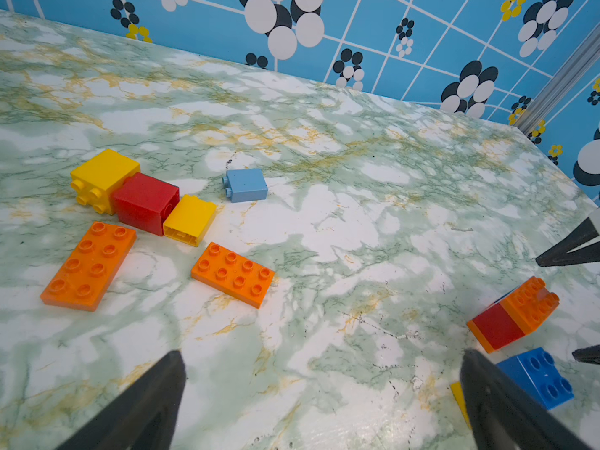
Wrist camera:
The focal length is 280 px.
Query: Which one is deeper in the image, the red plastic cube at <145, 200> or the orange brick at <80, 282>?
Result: The red plastic cube is deeper.
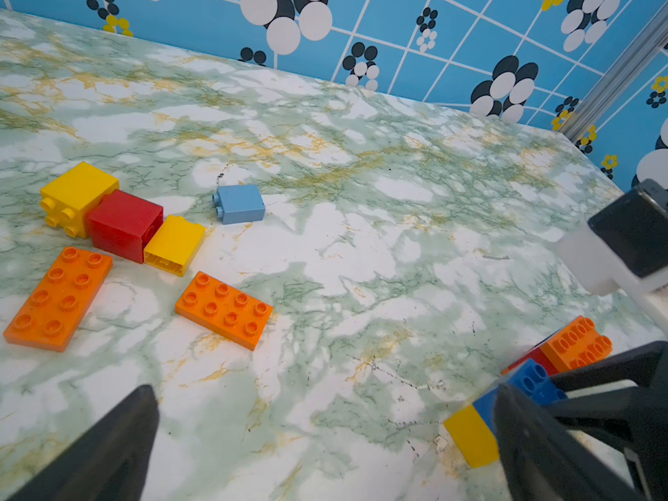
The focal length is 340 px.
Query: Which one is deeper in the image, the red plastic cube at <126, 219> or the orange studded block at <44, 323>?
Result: The red plastic cube is deeper.
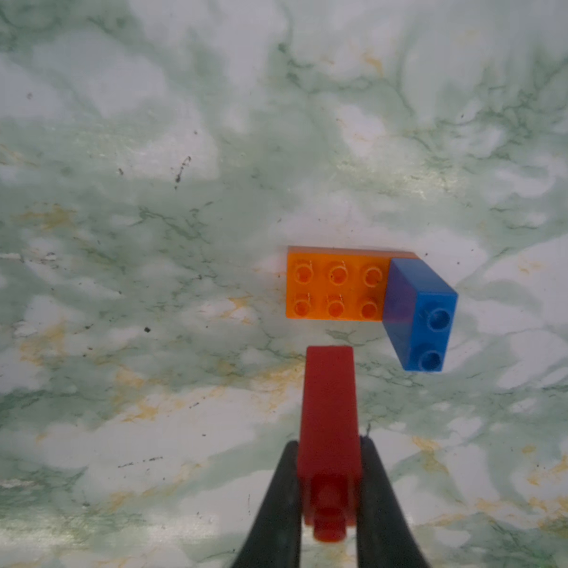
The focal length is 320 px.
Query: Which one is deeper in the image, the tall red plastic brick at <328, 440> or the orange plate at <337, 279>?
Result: The orange plate is deeper.
